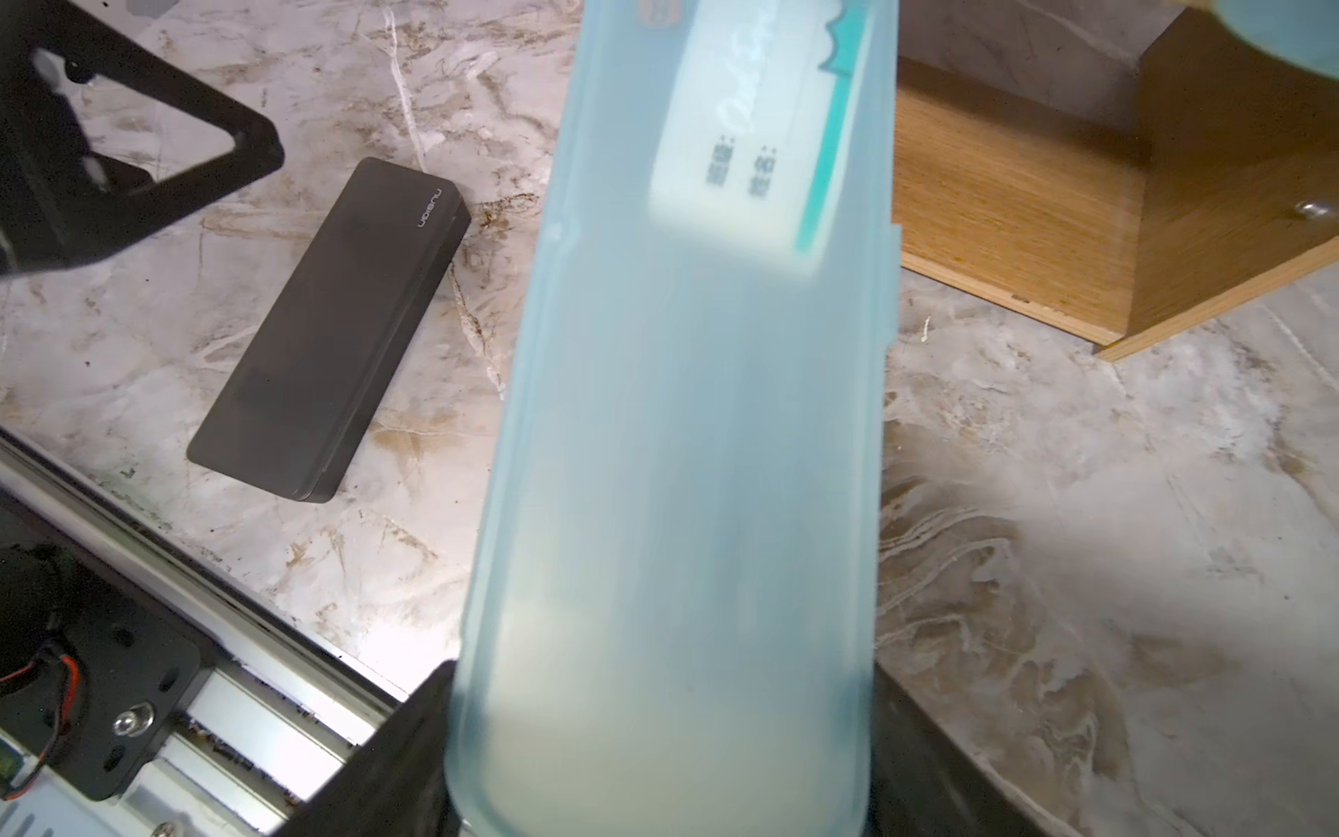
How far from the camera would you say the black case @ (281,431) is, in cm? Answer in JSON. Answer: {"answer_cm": 24.9}
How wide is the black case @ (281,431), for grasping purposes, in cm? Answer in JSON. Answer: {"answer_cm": 7.5}
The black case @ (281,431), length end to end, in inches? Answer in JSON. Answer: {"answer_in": 7.6}
